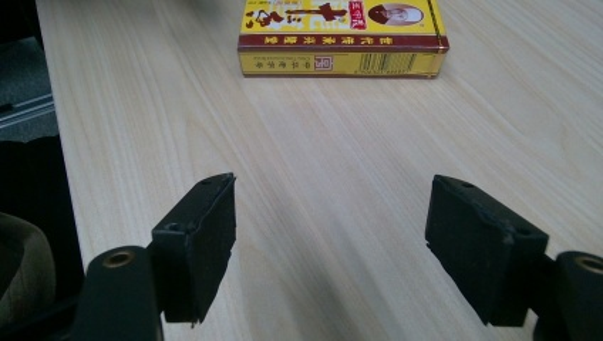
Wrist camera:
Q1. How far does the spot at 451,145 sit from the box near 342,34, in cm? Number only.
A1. 8.8

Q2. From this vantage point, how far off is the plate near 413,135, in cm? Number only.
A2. Not in frame.

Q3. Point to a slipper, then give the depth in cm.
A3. No slipper in view.

